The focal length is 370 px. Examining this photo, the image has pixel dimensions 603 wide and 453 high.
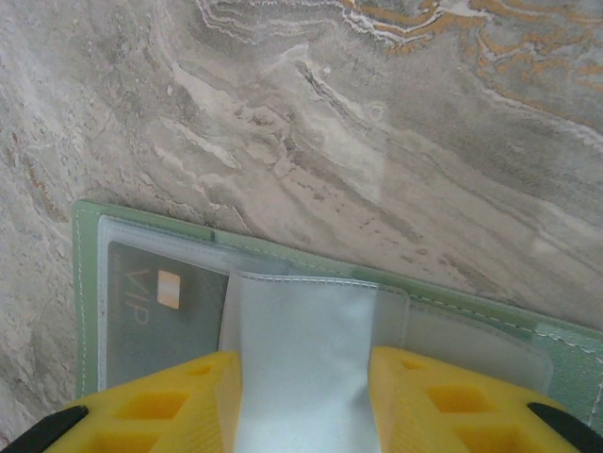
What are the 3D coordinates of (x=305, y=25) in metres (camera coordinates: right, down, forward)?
(0.001, -0.052, 0.095)

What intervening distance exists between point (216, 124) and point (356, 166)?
4.6cm

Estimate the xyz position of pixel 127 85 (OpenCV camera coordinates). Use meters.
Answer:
(-0.059, -0.048, 0.123)

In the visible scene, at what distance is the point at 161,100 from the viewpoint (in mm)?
118

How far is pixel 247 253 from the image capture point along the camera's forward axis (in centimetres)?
10.6

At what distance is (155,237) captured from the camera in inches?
4.57

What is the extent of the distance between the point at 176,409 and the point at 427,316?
6.0 cm

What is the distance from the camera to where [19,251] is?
16.4 cm

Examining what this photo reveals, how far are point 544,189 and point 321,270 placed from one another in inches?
2.16

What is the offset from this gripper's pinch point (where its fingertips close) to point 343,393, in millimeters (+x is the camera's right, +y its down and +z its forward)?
(10, 10, 6)

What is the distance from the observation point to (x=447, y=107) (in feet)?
0.272

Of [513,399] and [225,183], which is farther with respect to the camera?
[225,183]

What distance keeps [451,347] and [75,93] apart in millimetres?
151

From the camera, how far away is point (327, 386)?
0.100m

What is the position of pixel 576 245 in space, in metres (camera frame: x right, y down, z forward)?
(0.057, 0.004, 0.076)

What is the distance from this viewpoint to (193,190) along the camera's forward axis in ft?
0.384

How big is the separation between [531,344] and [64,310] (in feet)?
0.557

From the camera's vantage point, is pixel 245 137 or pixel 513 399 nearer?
pixel 513 399

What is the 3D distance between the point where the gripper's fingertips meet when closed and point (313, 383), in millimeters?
11

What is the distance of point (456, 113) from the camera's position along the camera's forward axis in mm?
82

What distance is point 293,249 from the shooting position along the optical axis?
104 mm

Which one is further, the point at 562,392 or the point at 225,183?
the point at 225,183

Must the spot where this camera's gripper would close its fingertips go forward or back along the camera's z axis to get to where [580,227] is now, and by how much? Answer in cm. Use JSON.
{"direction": "back", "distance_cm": 1.8}

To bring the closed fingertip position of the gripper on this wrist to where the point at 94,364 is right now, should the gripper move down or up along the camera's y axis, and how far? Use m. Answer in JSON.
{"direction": "down", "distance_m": 0.019}

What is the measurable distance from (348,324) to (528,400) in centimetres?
4.3
